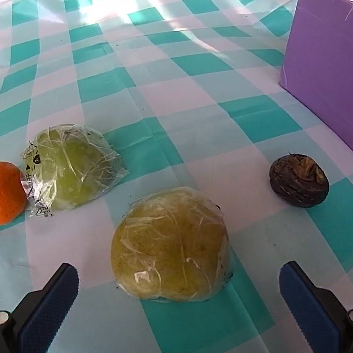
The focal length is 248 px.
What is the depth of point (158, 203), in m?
0.118
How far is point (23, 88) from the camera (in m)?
0.247
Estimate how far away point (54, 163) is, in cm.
12.6
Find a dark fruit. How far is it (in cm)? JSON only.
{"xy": [299, 180], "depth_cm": 13.3}
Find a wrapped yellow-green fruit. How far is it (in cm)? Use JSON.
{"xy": [169, 244], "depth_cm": 10.3}
